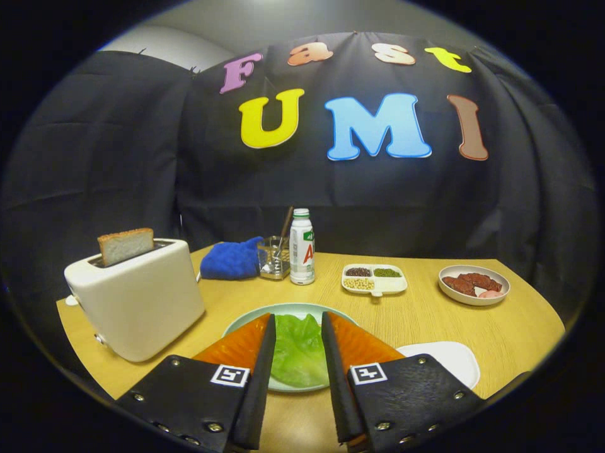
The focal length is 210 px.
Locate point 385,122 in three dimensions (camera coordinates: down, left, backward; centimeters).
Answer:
(-40.9, -28.0, -57.7)

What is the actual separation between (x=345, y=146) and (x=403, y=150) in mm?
196

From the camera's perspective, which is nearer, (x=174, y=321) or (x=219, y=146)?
(x=174, y=321)

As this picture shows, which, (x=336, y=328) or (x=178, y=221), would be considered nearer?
(x=336, y=328)

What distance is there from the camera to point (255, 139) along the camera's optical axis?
77.6cm

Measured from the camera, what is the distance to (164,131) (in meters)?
0.820

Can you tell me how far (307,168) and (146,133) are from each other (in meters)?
0.867

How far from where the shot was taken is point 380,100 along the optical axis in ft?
1.851

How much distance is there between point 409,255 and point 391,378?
677mm

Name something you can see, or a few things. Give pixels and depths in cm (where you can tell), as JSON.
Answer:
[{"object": "white tray", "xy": [449, 362]}, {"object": "white bottle", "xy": [302, 246], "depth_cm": 47.7}, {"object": "cream toaster", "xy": [143, 308], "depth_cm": 19.3}, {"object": "leafy greens", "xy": [299, 352], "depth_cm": 21.7}, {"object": "blue mitt", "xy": [231, 259], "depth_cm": 51.6}, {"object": "pale green plate", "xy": [294, 309], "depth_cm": 33.4}]

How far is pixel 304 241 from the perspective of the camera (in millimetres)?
475

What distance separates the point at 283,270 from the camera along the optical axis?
53.1cm

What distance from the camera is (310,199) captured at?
0.732 m

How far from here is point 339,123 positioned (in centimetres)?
64.1

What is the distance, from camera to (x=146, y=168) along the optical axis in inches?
30.69

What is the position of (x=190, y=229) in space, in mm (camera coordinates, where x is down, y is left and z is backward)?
(12, 597, -990)

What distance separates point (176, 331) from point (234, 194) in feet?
2.316

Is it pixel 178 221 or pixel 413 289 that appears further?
pixel 178 221
